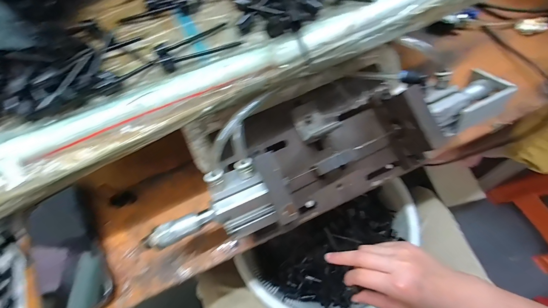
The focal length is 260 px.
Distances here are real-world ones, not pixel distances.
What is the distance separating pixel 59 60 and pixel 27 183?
0.12 metres

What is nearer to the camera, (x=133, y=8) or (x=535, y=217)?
(x=133, y=8)

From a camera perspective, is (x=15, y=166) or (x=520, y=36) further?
(x=520, y=36)

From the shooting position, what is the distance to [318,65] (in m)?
0.27

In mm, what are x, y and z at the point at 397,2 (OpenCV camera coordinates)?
(134, -164, 277)

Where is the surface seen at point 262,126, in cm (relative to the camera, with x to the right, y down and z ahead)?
(-1.5, -3.6, 33.3)

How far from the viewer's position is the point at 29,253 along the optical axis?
0.33 m

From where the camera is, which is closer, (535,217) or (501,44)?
(501,44)

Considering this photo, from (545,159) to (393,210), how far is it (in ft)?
1.31

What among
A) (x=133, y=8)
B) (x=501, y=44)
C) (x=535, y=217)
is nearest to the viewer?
(x=133, y=8)

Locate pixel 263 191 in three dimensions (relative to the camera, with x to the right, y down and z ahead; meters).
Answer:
(-0.010, 0.036, 0.250)

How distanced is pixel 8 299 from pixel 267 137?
0.37 meters

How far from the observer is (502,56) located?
0.42 meters

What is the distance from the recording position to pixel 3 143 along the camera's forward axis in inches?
8.83

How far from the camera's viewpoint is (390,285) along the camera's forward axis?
0.874ft

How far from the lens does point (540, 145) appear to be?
1.884 feet

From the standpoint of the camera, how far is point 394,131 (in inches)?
12.06

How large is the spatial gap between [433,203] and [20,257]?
0.71 metres

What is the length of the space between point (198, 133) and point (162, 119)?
9.2cm

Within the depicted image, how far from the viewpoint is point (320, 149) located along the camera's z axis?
0.33m

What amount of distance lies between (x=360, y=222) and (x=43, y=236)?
48.4cm

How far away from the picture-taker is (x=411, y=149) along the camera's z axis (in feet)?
1.01

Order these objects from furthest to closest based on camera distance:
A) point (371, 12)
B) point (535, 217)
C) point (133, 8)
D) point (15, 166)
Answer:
point (535, 217) → point (133, 8) → point (371, 12) → point (15, 166)
